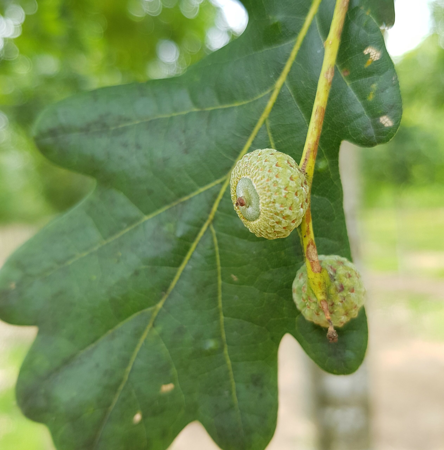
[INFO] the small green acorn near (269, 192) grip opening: 1.4 cm
